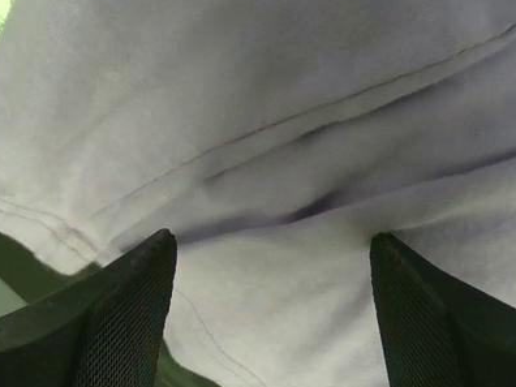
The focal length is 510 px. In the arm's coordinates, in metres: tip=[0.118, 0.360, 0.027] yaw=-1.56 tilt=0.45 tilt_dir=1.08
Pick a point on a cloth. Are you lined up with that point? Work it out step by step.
Cloth: at (280, 59)
Going straight down, the gripper lands at: (279, 226)
Offset right in the image ~ -0.001 m
Offset up in the image ~ 0.052 m
Image right, in the arm's axes = (cos(yaw), sin(yaw)) = (cos(-1.56), sin(-1.56)) = (0.011, -1.000)
Image up, in the arm's axes = (-sin(yaw), cos(yaw)) = (1.000, 0.011)
Move = offset right * image right + offset up * image up = -0.001 * (0.011, -1.000) + 0.052 * (1.000, 0.011) = (0.052, 0.002) m
Goal = tip + move = (0.118, 0.360) + (0.052, 0.002) = (0.170, 0.362) m
Length of the move = sqrt(0.052**2 + 0.002**2) = 0.052 m
Lined up (within 0.02 m)? 0.052 >= 0.02, so no
